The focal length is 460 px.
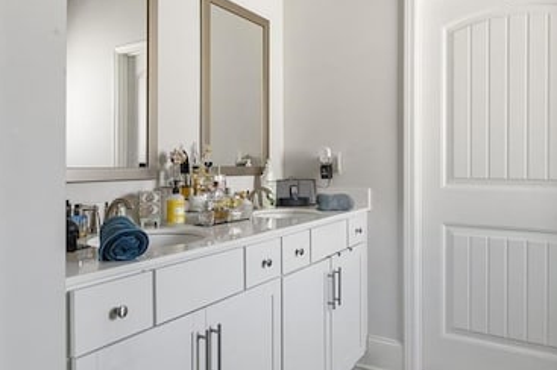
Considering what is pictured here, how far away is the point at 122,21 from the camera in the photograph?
1675 mm

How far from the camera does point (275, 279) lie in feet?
5.58

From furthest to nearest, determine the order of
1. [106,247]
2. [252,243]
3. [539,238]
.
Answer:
[539,238], [252,243], [106,247]

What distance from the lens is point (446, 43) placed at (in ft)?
7.94

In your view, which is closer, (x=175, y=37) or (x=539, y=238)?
(x=175, y=37)

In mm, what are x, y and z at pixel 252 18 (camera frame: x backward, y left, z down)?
(-2452, 146, -915)

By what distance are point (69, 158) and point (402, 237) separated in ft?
5.60

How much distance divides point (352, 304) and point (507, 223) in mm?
833

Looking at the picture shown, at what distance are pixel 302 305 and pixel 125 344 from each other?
898 millimetres

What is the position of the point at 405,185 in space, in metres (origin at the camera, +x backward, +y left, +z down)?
(-2.45, -0.65, -0.01)

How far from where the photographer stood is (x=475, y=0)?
233 centimetres

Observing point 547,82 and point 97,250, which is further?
point 547,82

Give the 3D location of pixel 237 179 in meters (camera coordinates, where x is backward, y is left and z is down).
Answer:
(-2.40, 0.22, -0.03)

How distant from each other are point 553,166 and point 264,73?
4.85ft

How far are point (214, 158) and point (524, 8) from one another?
163 centimetres

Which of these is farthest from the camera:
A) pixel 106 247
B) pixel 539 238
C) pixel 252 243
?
pixel 539 238

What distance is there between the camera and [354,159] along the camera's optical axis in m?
2.58

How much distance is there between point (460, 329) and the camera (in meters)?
2.48

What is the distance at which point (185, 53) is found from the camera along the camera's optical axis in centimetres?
200

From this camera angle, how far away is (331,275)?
2.11 metres

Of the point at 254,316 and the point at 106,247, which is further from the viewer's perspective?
the point at 254,316

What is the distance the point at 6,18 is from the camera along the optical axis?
2.30ft

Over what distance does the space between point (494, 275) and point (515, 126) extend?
0.73m
